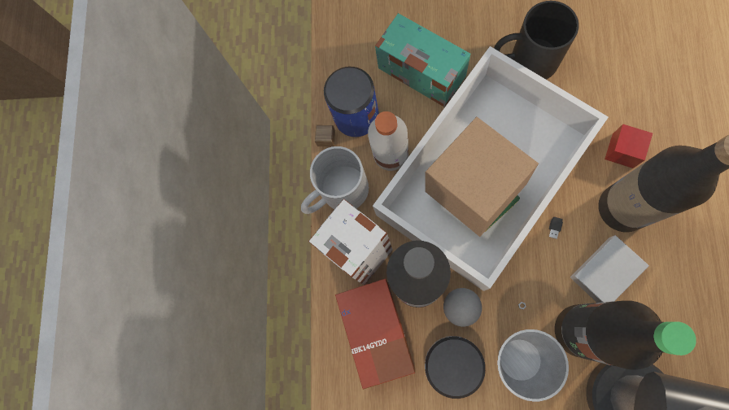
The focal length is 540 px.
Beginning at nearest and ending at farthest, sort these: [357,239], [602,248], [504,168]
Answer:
[357,239] → [504,168] → [602,248]

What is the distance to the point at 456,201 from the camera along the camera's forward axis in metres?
0.732

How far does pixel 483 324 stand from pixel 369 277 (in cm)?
18.3

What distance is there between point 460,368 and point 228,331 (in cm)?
65.5

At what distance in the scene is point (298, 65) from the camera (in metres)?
1.714

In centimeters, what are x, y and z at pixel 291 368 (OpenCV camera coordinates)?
(-20.5, 46.2, 152.5)

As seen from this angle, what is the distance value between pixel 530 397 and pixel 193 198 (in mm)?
714

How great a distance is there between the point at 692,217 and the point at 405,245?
0.471 meters

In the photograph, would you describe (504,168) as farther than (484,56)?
No

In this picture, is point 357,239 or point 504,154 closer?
point 357,239

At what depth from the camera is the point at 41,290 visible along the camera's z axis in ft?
5.385

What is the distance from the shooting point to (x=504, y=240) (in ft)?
2.703

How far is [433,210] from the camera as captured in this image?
843mm

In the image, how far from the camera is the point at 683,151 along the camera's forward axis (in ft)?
2.006

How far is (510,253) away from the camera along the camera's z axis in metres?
0.748

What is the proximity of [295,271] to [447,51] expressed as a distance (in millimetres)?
935

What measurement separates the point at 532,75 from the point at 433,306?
1.225 feet

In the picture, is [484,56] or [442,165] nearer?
[442,165]

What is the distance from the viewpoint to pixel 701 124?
83.5cm

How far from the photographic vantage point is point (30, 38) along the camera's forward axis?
1523 mm

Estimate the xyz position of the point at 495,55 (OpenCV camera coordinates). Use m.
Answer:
(0.196, -0.223, 0.809)

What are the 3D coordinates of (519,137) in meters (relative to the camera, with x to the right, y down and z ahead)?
(0.245, -0.106, 0.854)

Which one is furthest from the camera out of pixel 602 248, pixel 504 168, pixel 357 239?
pixel 602 248
